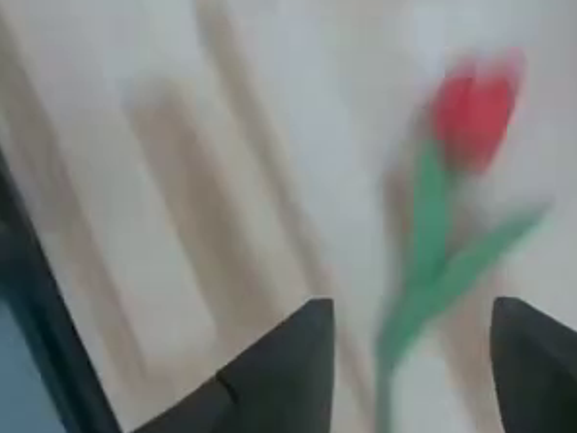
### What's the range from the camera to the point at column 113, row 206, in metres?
0.274 m.

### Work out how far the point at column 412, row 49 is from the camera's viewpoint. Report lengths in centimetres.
27.3 cm.

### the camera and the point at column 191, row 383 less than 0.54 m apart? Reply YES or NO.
YES.

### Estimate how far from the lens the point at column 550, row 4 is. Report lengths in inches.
10.7 in.

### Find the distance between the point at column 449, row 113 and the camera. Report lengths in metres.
0.255 m.

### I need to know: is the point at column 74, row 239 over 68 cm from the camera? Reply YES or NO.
NO.

